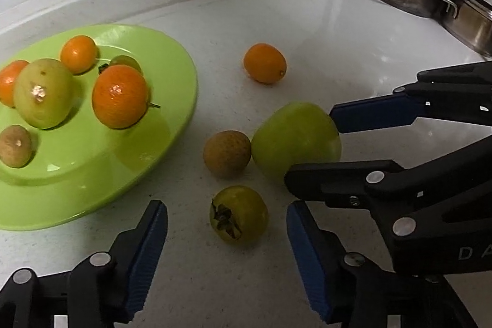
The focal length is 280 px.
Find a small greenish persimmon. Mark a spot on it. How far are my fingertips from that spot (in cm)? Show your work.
Where the fingertips would meet: at (226, 207), depth ≈ 13.1 cm
Small greenish persimmon: at (239, 213), depth ≈ 12.3 cm
Ahead = object depth - fingertip depth = 12.3 - 13.1 = -0.8 cm
Right of the fingertips ≈ 0.6 cm
Down from the fingertips ≈ 0.1 cm
Straight-line distance = sqrt(ahead^2 + right^2 + down^2) = sqrt((-0.8)^2 + 0.6^2 + 0.1^2) = 1.0 cm
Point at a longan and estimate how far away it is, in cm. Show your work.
Location: (226, 154)
Edge pixels: (227, 130), (227, 179)
Apparent span = 179 - 130 = 49 px
Real span ≈ 2.8 cm
Distance = focal length * real span / apparent span = 280 * 2.8 / 49 = 16.0 cm
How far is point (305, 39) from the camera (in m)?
0.288
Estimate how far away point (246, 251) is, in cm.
13.4
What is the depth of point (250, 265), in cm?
12.9
